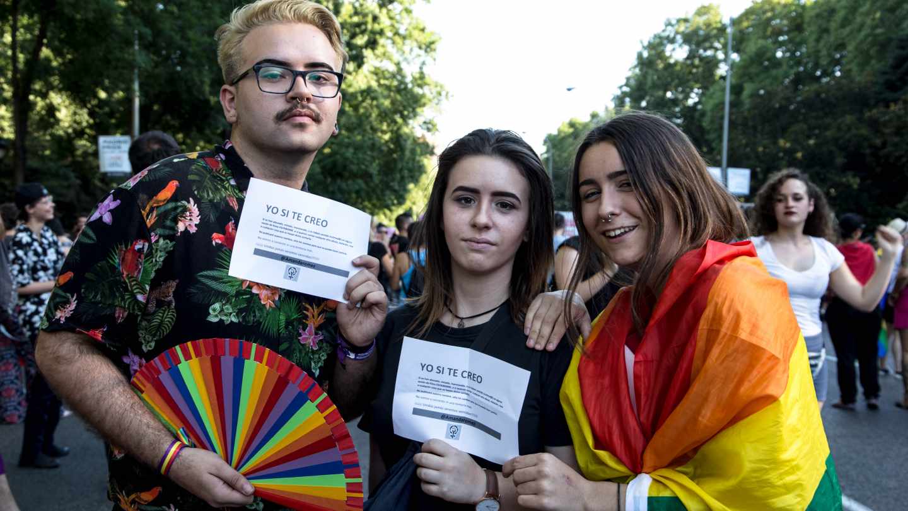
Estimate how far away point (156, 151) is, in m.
4.059
